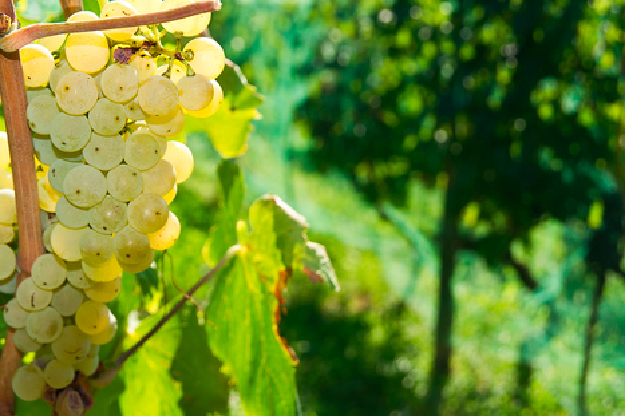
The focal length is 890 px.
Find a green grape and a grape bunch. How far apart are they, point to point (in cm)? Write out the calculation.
Green grape: at (87, 51), depth ≈ 33.6 cm
Grape bunch: at (106, 171), depth ≈ 35.4 cm
Offset across the image ≈ 4.5 cm
Depth offset = 35.4 − 33.6 = 1.8 cm
Straight-line distance = √(offset across the image² + depth offset²) = √(4.5² + 1.8²) = 4.8 cm
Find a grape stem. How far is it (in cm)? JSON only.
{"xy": [90, 26], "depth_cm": 30.0}
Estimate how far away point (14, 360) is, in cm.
38.2
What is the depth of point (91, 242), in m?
0.347
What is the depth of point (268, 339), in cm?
48.6
